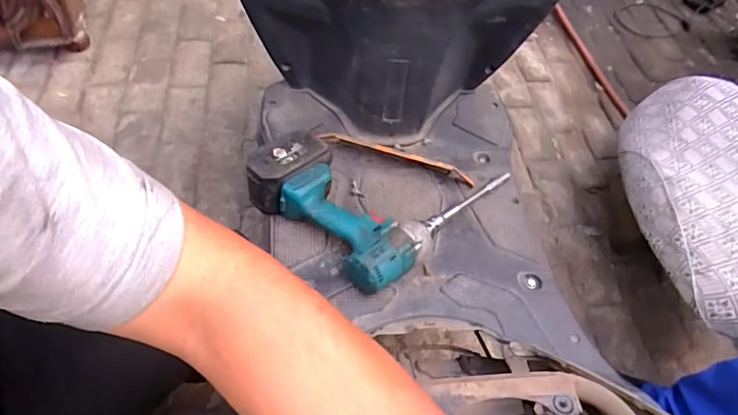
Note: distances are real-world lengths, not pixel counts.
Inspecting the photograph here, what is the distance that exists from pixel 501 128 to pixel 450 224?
25.1 cm

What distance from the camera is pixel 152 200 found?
28.7 cm

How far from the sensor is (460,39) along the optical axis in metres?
0.76

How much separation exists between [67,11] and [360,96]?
3.123 feet

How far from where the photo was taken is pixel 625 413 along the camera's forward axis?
37.0 cm

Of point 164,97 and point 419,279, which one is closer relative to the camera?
point 419,279

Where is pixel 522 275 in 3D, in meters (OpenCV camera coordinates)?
(0.212, 0.093, 0.663)

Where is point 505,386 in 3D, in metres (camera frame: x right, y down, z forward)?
(0.105, 0.138, 0.370)

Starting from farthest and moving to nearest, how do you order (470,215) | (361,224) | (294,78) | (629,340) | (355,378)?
(629,340), (294,78), (470,215), (361,224), (355,378)

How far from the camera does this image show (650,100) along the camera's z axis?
1.13 m

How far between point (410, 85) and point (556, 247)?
593 millimetres

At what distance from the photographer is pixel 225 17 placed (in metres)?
1.51

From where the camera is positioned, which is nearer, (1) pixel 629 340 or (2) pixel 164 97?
(1) pixel 629 340

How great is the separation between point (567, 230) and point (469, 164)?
460mm

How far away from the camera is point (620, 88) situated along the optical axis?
1.48 metres

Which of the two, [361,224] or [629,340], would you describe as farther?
[629,340]

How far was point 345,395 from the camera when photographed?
29.2cm

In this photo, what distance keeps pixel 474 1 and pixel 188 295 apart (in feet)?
1.95

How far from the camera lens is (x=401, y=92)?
0.78 meters

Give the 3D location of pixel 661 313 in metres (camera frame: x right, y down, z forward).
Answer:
(0.632, 0.230, 1.040)

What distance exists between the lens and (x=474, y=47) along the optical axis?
2.580ft

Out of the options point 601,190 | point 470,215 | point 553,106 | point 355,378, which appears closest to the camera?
point 355,378

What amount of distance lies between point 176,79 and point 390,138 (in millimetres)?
747
